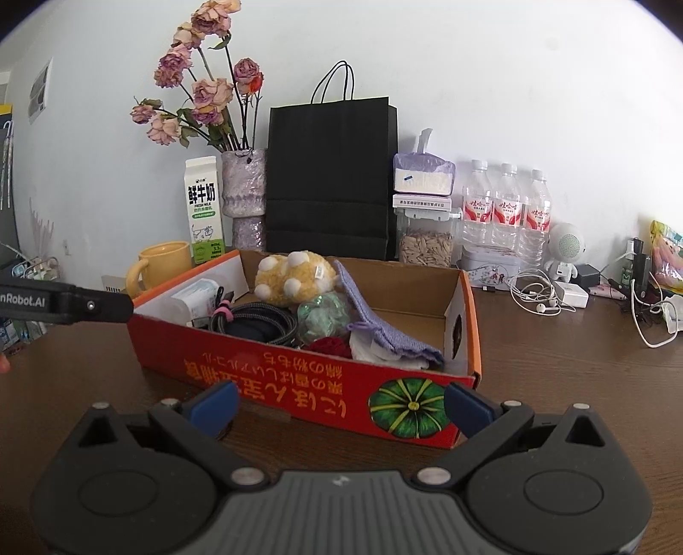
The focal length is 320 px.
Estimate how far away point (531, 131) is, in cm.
48.6
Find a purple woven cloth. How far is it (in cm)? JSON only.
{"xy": [389, 338], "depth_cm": 26.1}
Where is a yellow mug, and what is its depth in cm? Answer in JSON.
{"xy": [164, 261], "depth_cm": 45.1}
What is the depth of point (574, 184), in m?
0.495
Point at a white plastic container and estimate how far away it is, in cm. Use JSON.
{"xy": [489, 267], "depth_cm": 50.3}
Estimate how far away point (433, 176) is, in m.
0.481
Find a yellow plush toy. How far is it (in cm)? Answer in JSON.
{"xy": [311, 276], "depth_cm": 31.7}
